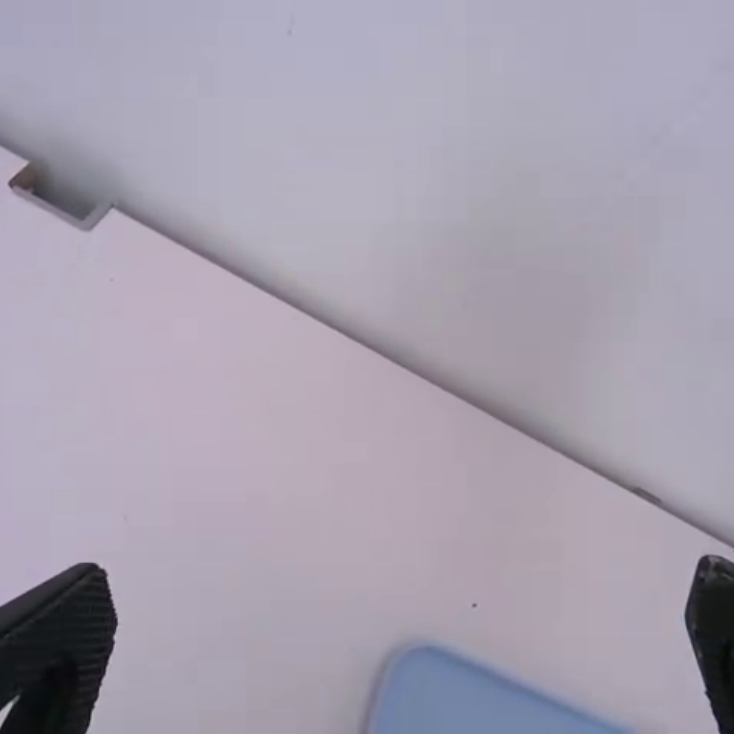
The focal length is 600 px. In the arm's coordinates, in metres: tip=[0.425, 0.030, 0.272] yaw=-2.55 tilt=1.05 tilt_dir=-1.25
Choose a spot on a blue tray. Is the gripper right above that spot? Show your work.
Blue tray: at (435, 691)
Going straight down, the gripper lands at: (169, 692)
Error right in the picture ≈ 0.168 m
Error up in the picture ≈ 0.003 m
Picture right, in the arm's axes = (cos(yaw), sin(yaw)) = (cos(-2.55), sin(-2.55)) = (-0.830, -0.558)
Picture up, in the arm's axes = (-sin(yaw), cos(yaw)) = (0.558, -0.830)
Move = error right * picture right + error up * picture up = 0.168 * (-0.830, -0.558) + 0.003 * (0.558, -0.830) = (-0.138, -0.096) m
New position = tip + move = (0.425, 0.030) + (-0.138, -0.096) = (0.287, -0.066) m
Length of the move = sqrt((-0.138)^2 + (-0.096)^2) = 0.168 m
Lined up (within 0.02 m)? 0.168 >= 0.02, so no
